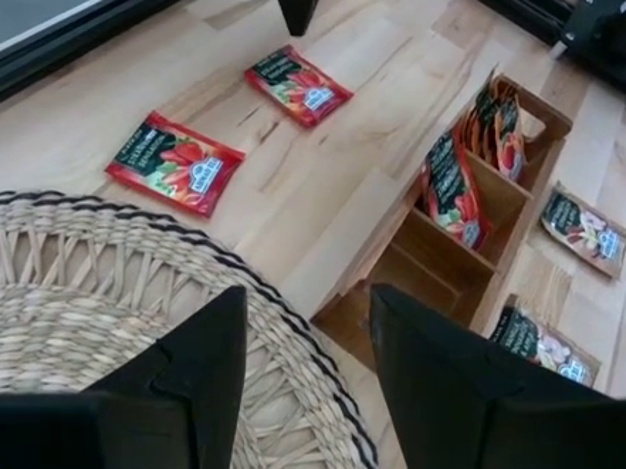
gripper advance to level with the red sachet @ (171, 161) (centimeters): 21
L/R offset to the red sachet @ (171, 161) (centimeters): left 8
